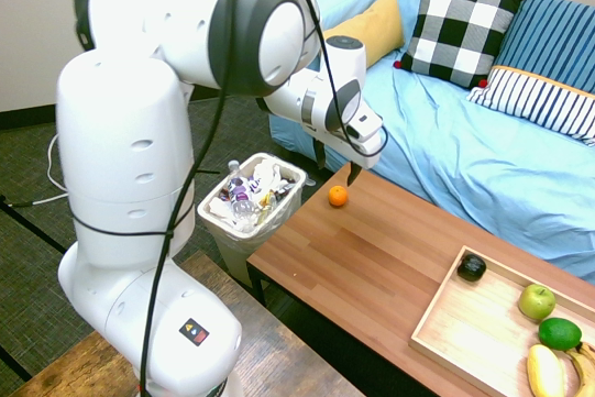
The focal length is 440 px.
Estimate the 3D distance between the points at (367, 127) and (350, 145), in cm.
7.0
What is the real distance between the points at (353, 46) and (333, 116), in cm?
14.1
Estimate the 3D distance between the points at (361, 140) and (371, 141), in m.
0.031
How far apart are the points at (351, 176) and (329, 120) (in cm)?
25.8
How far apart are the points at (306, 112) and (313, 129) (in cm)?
21.7
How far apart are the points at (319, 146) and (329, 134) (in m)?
0.074
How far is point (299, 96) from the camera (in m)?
0.784
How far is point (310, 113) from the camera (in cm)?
78.6
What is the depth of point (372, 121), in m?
0.897
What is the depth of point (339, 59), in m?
0.790
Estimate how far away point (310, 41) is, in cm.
56.1
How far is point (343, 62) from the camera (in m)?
0.790
